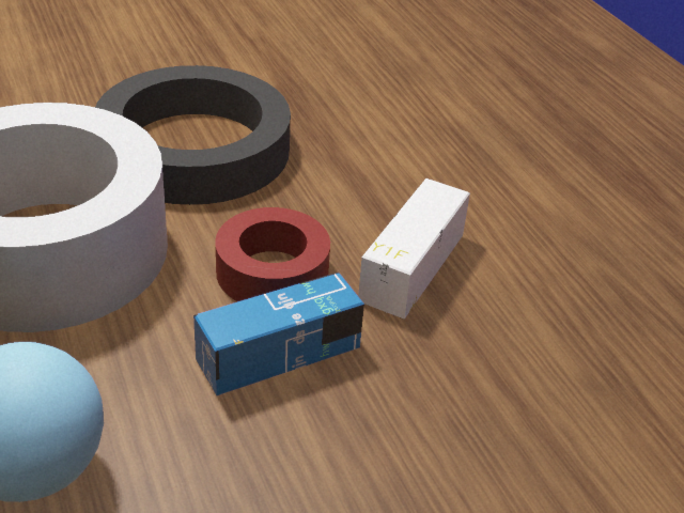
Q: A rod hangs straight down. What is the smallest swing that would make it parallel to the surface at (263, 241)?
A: 0 deg
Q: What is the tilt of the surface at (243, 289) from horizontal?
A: 90 deg
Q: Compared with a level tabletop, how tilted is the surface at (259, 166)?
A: 90 deg
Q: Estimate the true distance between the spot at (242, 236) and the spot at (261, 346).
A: 7.9 cm
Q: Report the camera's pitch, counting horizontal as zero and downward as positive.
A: 39 deg
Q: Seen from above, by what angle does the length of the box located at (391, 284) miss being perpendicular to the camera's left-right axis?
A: 24 deg
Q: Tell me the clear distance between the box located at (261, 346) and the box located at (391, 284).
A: 1.5 cm
